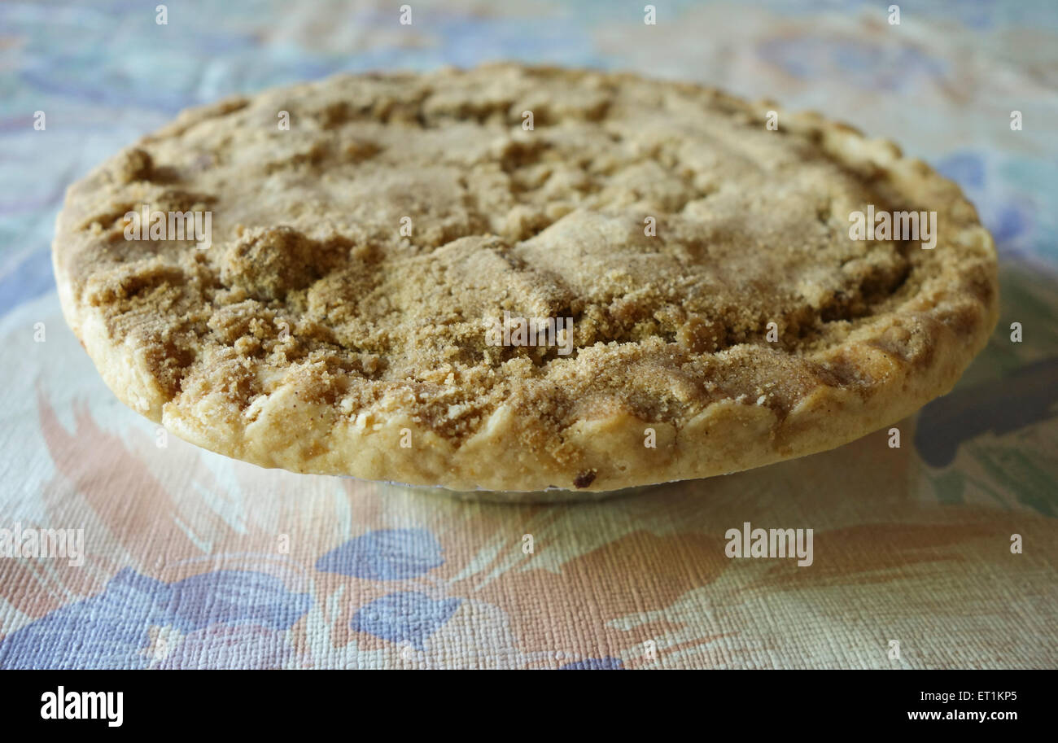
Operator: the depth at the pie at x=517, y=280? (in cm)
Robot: 35.1 centimeters.
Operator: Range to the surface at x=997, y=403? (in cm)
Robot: 41.3 centimeters.
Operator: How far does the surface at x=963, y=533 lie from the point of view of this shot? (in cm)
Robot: 36.3 centimeters.
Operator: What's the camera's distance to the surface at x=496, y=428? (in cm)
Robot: 31.3 centimeters.
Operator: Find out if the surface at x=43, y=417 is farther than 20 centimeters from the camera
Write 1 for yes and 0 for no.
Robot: 1
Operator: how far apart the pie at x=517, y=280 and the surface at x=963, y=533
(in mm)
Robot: 134 millimeters.
